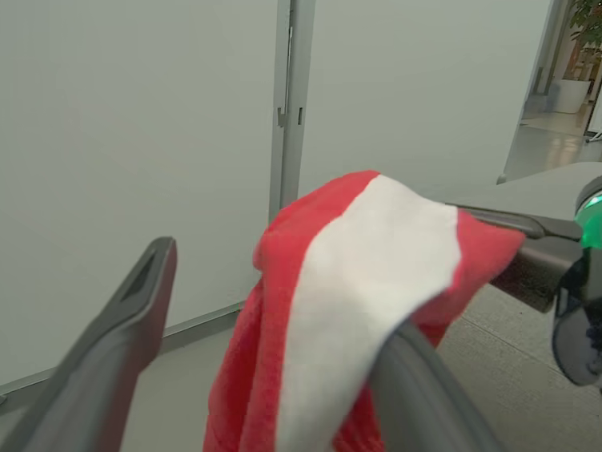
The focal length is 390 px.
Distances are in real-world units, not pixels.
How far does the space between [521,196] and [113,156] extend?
744mm

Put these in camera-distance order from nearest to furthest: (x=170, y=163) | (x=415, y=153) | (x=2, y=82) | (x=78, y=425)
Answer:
(x=78, y=425), (x=2, y=82), (x=170, y=163), (x=415, y=153)

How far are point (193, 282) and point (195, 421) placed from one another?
0.253m

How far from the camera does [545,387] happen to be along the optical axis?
406 mm

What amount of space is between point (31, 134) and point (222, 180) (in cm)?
33.0

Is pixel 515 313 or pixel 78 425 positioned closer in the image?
pixel 78 425

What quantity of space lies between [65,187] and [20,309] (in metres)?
0.211

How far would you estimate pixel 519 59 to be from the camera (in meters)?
1.284

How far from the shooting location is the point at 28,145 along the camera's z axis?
1.611 ft

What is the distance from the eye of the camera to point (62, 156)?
1.726 feet

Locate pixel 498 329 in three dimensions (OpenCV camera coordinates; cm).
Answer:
(21.1, 11.2, 45.3)

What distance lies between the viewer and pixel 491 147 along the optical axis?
1.370m

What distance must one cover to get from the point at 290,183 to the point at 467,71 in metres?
0.632

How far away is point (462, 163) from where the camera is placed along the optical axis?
1289 mm

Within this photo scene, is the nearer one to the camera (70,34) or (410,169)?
(70,34)

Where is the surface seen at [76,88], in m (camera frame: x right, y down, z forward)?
(-0.312, -0.194, 0.508)

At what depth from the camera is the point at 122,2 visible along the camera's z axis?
0.510 metres

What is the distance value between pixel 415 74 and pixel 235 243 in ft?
1.968

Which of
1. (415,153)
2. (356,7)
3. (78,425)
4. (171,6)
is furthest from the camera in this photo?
(415,153)

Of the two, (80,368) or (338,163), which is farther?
(338,163)

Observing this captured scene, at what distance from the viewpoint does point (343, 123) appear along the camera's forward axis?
891 mm

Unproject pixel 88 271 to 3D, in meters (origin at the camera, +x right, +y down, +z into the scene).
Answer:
(-0.353, 0.076, 0.611)

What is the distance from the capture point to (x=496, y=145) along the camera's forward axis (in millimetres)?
1383
